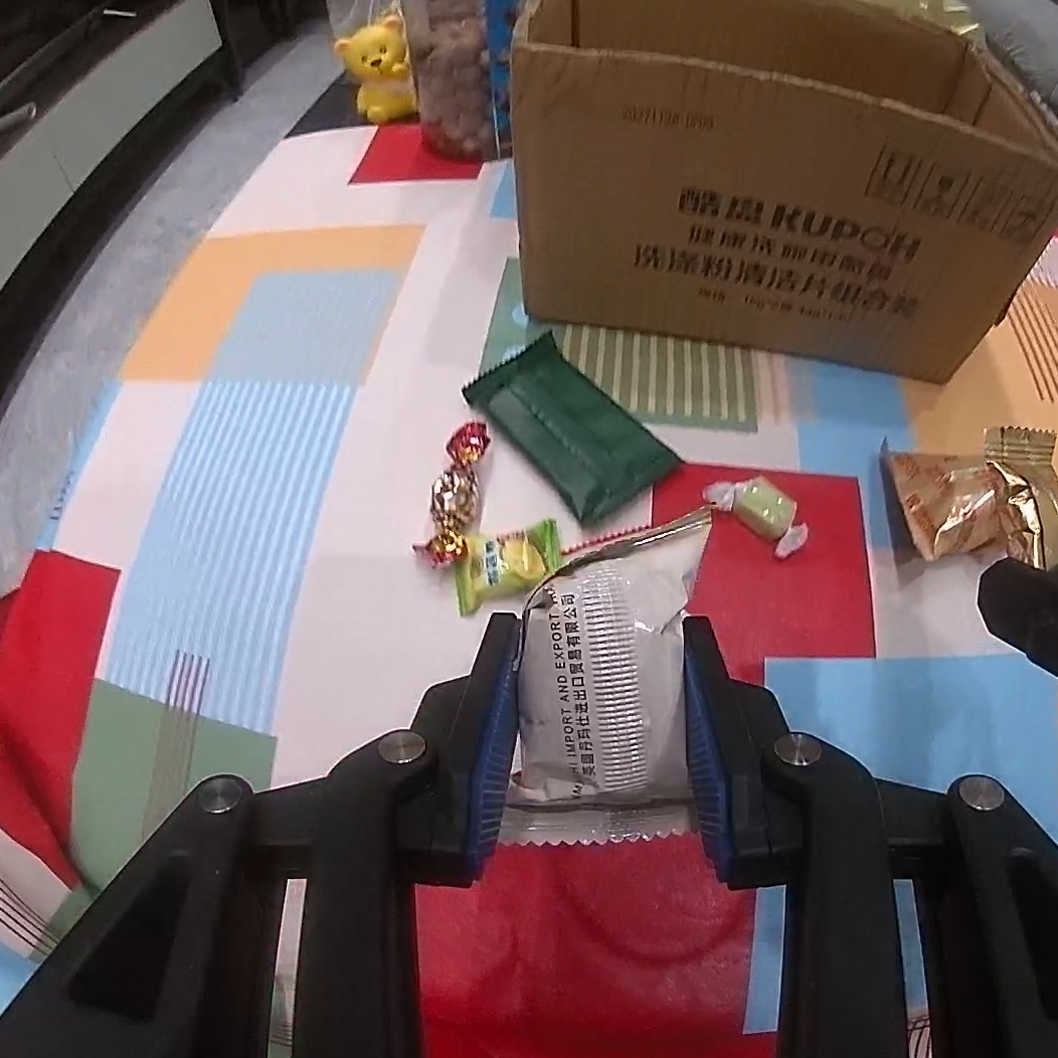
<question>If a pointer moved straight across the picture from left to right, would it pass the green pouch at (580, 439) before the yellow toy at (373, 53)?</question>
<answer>no</answer>
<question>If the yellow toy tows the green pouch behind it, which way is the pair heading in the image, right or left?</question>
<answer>left</answer>
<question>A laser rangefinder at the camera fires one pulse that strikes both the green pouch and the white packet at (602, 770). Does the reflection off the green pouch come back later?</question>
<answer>yes</answer>
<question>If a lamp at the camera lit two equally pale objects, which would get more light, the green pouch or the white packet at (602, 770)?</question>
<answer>the white packet</answer>
